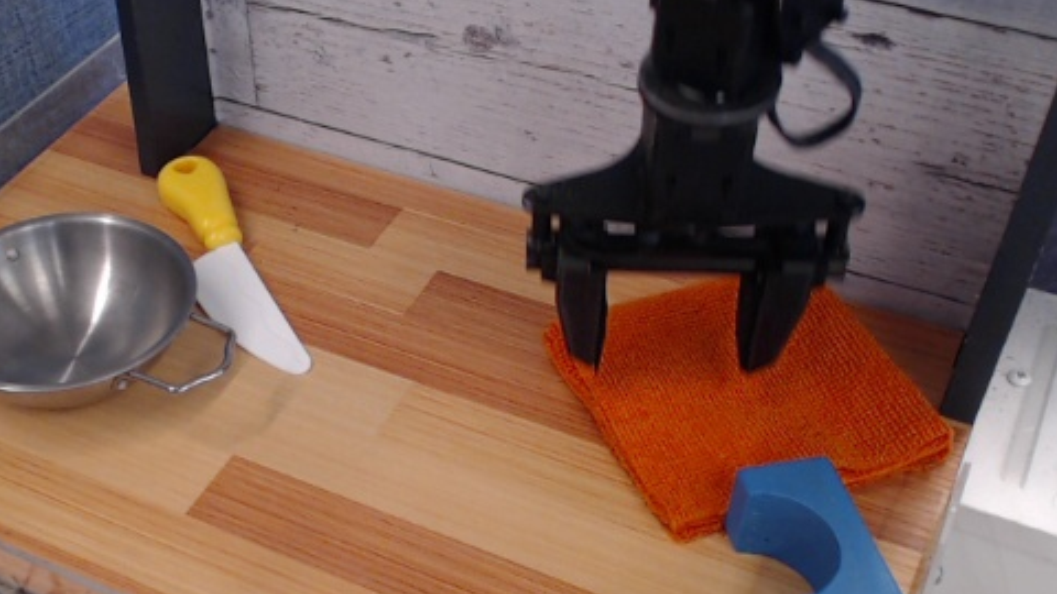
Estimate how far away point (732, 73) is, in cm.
36.3
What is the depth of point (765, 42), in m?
0.364
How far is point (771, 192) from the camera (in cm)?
41.6
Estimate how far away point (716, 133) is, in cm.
37.3
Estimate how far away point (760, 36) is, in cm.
35.9
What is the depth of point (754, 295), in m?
0.452
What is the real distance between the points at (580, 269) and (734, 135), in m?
0.066
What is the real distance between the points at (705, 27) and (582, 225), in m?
0.084
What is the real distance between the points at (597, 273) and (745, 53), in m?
0.090
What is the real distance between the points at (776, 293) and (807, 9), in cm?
9.9
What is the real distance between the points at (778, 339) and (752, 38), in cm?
11.9
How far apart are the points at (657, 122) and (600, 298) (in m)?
0.066
